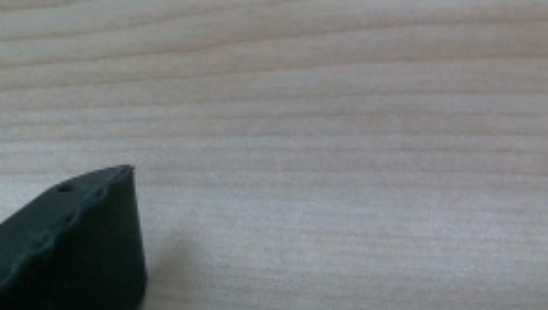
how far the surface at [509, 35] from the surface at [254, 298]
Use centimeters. around 8.0 centimeters
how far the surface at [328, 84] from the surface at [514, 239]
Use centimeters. around 5.1 centimeters
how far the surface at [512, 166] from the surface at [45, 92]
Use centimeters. around 10.1 centimeters
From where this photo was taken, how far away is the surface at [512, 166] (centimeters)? around 10.2 centimeters
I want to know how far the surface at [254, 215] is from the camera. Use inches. around 4.2 inches
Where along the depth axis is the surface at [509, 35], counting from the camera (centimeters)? around 11.6 centimeters
